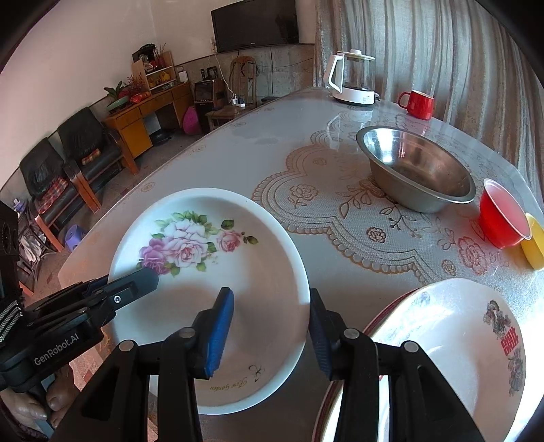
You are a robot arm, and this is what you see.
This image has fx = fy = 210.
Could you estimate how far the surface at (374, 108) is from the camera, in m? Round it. 0.47m
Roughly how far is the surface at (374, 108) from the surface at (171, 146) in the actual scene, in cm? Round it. 247cm
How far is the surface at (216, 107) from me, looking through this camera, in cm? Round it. 201cm
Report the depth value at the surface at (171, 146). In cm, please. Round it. 225cm
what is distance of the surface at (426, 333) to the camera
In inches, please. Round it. 4in
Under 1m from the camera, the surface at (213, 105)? No
